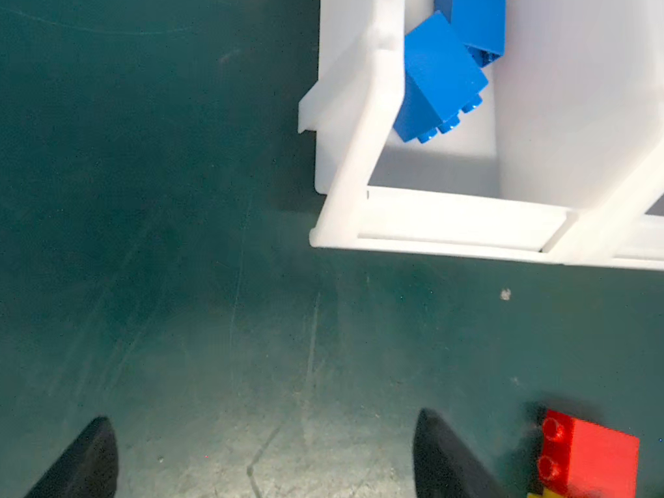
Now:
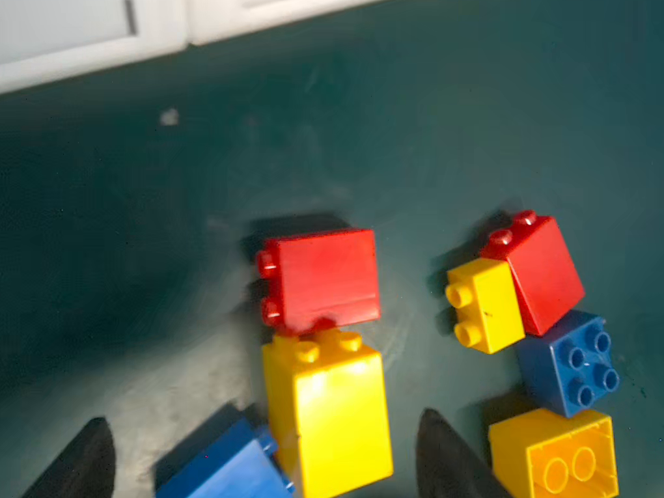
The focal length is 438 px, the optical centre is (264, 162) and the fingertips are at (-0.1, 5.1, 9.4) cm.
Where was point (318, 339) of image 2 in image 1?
out of view
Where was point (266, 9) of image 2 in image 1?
[625, 261]
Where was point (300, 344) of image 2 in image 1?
out of view
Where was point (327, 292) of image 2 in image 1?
[600, 474]
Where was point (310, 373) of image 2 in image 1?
out of view
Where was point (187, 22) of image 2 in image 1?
[573, 253]
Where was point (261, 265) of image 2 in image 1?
[551, 430]
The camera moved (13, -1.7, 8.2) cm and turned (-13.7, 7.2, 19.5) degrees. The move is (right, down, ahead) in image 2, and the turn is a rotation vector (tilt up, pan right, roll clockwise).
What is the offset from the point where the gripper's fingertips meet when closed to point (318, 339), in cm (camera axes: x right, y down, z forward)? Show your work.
Match in image 1: out of view, so can't triangulate
Estimated depth ≈ 15.3 cm
Right of the camera ≈ 1.9 cm
Down from the camera ≈ 5.8 cm
Offset = (right, down, depth) - fingertips = (1.9, 5.8, 15.3) - (-0.1, 5.1, 9.4) = (2.0, 0.7, 5.9) cm
If I closed now, would that point be between the fingertips? no
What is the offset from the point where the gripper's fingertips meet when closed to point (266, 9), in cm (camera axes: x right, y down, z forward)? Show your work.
Match in image 1: (625, 261)
Lens distortion: small
With the camera's turn undone = (625, 261) rotated by (13.7, -7.2, -19.5) degrees = (538, 46)
Shift in x = 538 - 266 = 272 px
Pixels from centre = 538 - 264 = 274 px
Depth = (focal length · move right - pixels from centre · move ahead) / shift = (438 · 13 - 274 · 8.2) / 272 = (5694 - 2246.8) / 272 = 3447.2 / 272 = 12.7 cm
Right of the camera ≈ 0.0 cm
Down from the camera ≈ -4.1 cm
Offset = (right, down, depth) - fingertips = (0.0, -4.1, 12.7) - (-0.1, 5.1, 9.4) = (0.1, -9.2, 3.3) cm
If I closed now, would that point be between the fingertips? no
